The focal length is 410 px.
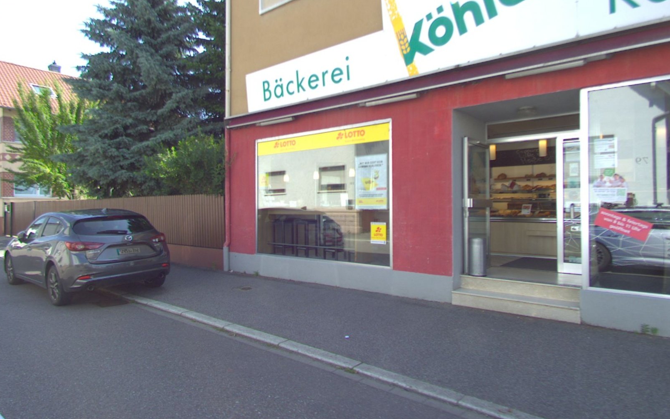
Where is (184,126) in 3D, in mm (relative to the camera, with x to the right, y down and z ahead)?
(-4216, -2242, 11327)

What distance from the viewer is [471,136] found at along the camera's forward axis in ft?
20.0

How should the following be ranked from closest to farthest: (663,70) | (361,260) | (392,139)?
(663,70), (392,139), (361,260)

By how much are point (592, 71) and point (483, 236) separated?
2.44 m

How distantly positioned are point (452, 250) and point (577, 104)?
8.73 ft

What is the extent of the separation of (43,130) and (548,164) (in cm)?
1744

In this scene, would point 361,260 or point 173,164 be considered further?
point 173,164

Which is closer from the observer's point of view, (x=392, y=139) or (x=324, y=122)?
(x=392, y=139)

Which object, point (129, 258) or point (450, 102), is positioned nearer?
point (450, 102)

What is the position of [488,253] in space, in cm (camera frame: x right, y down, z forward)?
(211, 60, 592)

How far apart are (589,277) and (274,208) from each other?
530 centimetres

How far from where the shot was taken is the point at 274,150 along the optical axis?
8024 millimetres

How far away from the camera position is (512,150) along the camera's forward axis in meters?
8.70

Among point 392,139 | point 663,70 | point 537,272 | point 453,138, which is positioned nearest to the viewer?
point 663,70

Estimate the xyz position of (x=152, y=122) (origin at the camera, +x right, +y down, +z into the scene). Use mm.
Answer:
(-5659, -2617, 12470)

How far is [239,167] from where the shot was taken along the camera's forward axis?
8.62 m

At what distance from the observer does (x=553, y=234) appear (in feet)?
25.7

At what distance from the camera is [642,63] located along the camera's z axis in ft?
15.1

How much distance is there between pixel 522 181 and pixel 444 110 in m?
5.57

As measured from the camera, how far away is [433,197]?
6.04 metres

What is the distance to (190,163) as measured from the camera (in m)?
8.69

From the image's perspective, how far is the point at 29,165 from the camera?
1764 cm

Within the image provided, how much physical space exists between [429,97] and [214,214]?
5.37 meters
